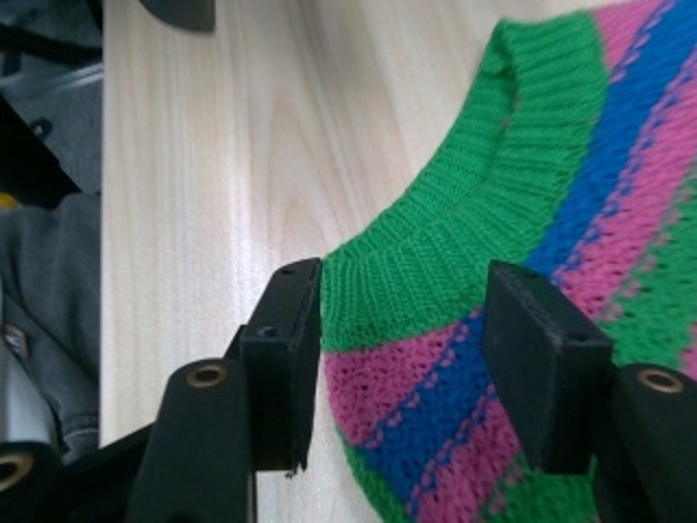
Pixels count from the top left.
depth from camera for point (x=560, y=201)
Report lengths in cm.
12.3 centimetres.

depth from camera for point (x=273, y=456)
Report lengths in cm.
7.4 centimetres.

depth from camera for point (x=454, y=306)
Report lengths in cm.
10.7 centimetres.

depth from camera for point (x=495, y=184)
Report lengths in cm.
13.3 centimetres.

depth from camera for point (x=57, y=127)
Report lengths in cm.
116.7 centimetres.

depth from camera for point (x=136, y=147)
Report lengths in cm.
17.4 centimetres.

